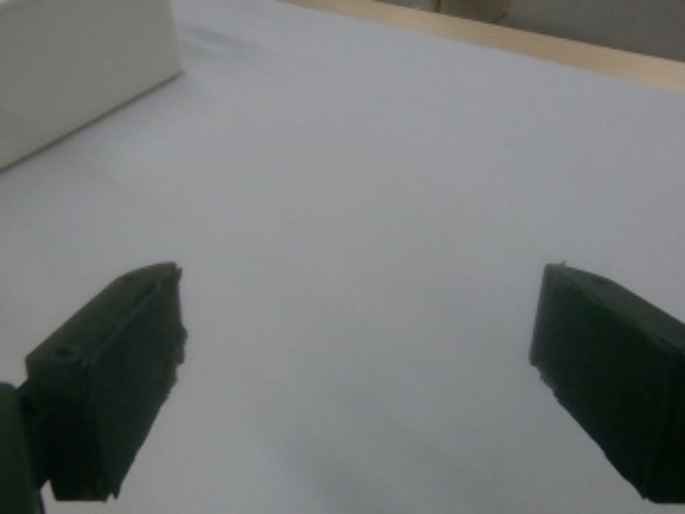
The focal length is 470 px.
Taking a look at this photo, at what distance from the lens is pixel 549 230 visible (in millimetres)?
257

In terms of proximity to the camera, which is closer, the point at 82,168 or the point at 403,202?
the point at 403,202

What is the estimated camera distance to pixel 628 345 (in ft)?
0.246

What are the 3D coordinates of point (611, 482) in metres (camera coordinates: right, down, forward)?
(0.096, 0.081, 0.172)

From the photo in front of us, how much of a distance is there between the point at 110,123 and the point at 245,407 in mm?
267

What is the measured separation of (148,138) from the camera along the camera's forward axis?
1.092ft

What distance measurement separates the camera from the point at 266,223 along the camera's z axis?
0.269m

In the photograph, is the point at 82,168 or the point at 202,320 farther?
the point at 82,168

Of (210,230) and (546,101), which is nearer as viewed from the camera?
(210,230)

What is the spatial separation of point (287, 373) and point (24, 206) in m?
0.215

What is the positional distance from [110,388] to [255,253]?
0.188 metres

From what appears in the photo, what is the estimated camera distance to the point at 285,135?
32.7cm

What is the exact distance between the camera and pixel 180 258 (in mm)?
253

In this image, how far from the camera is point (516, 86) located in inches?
14.15

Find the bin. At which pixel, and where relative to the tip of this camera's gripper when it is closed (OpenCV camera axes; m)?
[1,97], offset (-0.225, -0.111, 0.176)

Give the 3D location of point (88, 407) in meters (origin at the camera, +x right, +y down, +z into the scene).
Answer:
(-0.035, 0.021, 0.062)

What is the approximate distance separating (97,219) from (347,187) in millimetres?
155

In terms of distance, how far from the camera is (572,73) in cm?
36.8
